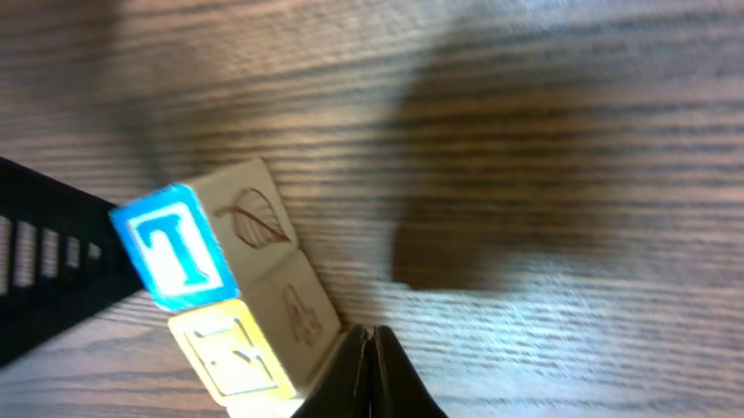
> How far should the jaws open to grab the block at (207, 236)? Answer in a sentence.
The estimated width of the block at (207, 236) is 2.9 centimetres.
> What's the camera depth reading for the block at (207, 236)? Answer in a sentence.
The block at (207, 236) has a depth from the camera of 8.9 centimetres.
